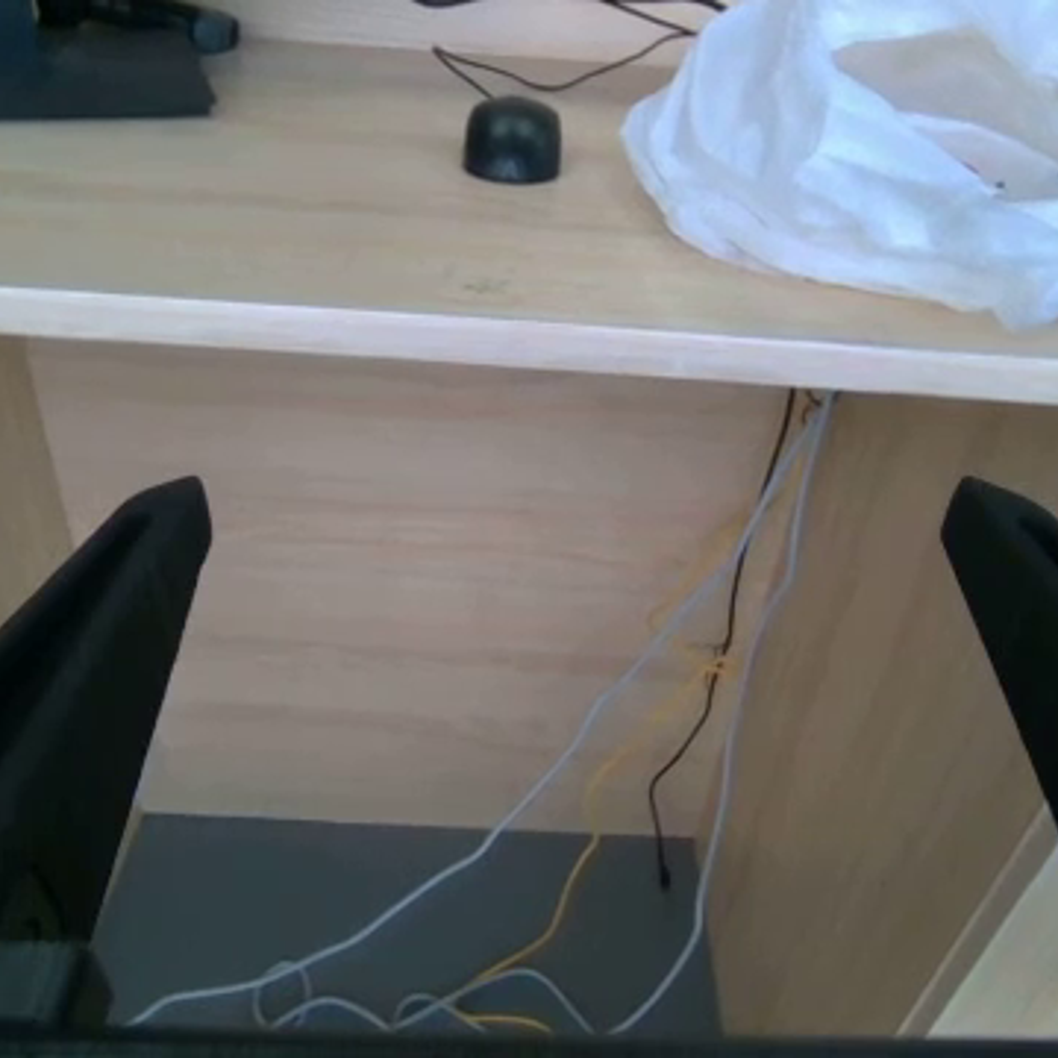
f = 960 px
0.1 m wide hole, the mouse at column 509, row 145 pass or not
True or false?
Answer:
True.
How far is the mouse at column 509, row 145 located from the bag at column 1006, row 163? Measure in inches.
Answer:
About 10.5 in.
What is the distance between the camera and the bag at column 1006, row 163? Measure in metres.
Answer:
About 0.509 m.
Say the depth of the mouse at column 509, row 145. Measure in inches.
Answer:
About 19.3 in.
